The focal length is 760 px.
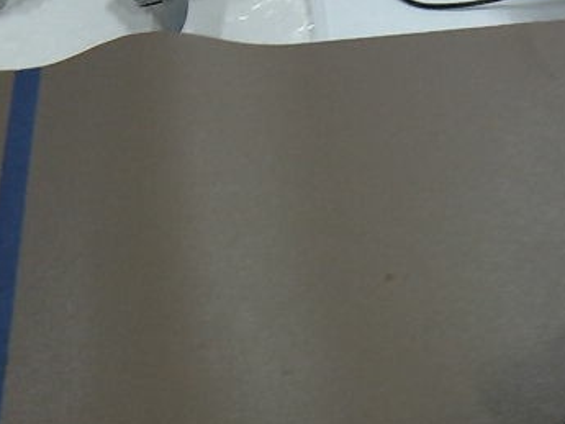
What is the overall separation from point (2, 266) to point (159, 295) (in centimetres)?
5.3

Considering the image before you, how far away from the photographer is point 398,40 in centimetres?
31.5

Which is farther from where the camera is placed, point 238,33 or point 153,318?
point 238,33

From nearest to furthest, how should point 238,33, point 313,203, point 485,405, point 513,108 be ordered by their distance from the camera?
point 485,405, point 313,203, point 513,108, point 238,33

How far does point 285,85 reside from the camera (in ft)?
0.98

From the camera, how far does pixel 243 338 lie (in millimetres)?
230

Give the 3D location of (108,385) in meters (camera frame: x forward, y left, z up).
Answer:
(0.223, 0.050, -0.050)

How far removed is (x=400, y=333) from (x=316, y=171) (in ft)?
0.23

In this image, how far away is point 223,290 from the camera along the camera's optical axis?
0.24 metres

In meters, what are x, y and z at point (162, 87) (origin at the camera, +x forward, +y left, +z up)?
(0.298, 0.045, 0.048)

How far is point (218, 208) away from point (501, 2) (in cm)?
32.8

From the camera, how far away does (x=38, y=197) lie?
26.9 cm

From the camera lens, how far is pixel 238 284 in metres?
0.24

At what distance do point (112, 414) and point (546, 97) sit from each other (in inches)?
7.72

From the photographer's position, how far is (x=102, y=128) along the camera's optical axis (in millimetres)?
288

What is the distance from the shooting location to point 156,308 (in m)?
0.24

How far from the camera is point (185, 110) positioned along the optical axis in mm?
291

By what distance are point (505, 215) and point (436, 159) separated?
0.110ft

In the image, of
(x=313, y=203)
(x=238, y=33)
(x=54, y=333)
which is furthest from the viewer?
(x=238, y=33)

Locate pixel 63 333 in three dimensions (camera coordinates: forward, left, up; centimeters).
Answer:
(23.5, 6.6, -3.7)

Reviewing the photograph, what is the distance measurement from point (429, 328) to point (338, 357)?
30mm

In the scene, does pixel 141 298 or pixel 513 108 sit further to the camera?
pixel 513 108
